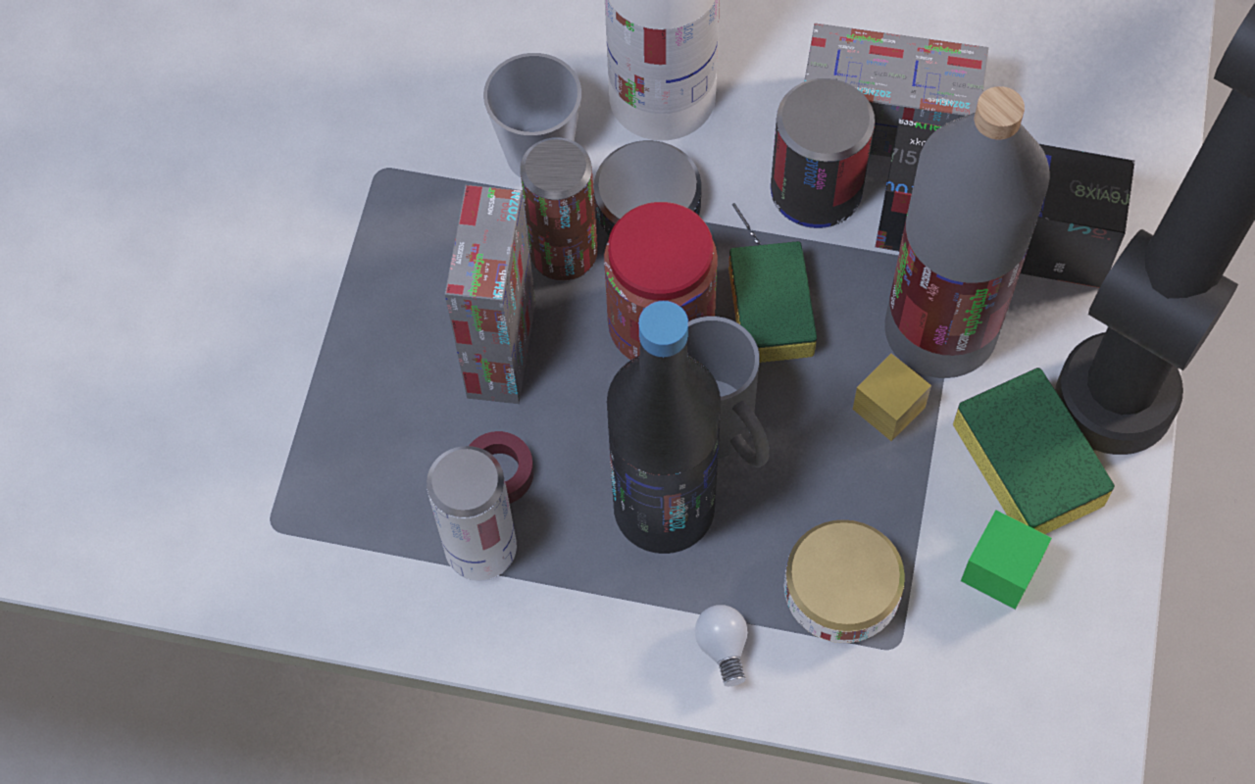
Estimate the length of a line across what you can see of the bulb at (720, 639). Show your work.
Actual span ~ 4.7 cm
Edges: (720, 605), (720, 671)
Span in pixels = 671 - 605 = 66 px
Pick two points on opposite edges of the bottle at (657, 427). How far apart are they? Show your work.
Actual span ~ 7.3 cm
Edges: (608, 427), (719, 427)
Span in pixels = 719 - 608 = 111 px
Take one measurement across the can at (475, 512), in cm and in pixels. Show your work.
Actual span ~ 5.1 cm
Edges: (436, 522), (508, 504)
Span in pixels = sqrt((508 - 436)**2 + (522 - 504)**2) = 74 px
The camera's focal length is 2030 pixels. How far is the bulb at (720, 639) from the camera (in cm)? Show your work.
Depth = focal length * actual span / span in pixels = 2030 * 4.7 / 66 = 144.6 cm
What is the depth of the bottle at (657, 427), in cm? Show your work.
Depth = focal length * actual span / span in pixels = 2030 * 7.3 / 111 = 133.5 cm
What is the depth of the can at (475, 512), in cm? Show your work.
Depth = focal length * actual span / span in pixels = 2030 * 5.1 / 74 = 139.9 cm
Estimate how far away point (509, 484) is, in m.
1.502
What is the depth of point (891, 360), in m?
1.518
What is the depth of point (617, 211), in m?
1.582
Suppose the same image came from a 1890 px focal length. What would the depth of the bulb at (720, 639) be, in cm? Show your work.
Depth = focal length * actual span / span in pixels = 1890 * 4.7 / 66 = 134.6 cm
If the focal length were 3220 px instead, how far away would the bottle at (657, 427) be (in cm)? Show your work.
Depth = focal length * actual span / span in pixels = 3220 * 7.3 / 111 = 211.8 cm
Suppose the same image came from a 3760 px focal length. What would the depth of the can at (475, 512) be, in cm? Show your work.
Depth = focal length * actual span / span in pixels = 3760 * 5.1 / 74 = 259.1 cm
